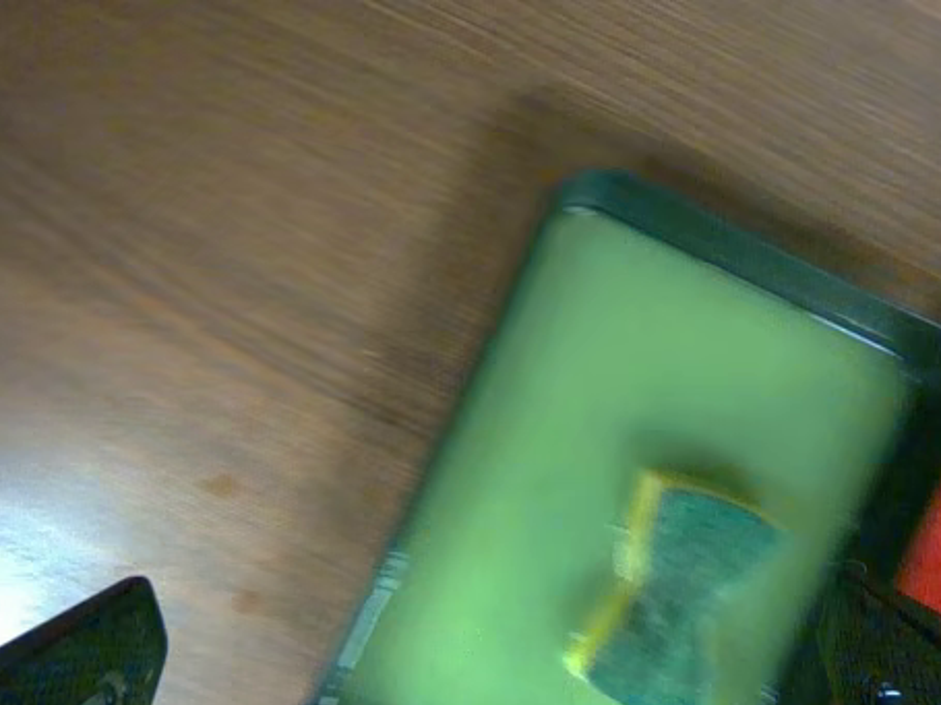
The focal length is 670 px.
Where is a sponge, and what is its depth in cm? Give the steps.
Location: (683, 590)
Edge pixels: (618, 702), (716, 492)
Size in pixels = √((716 - 618)² + (702 - 492)²) = 232 px
Physical size ≈ 9.2 cm
Depth = focal length · physical size / size in pixels = 670 · 9.2 / 232 = 26.6 cm
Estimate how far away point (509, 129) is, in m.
0.295
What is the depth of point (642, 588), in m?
0.268
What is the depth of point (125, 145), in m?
0.293
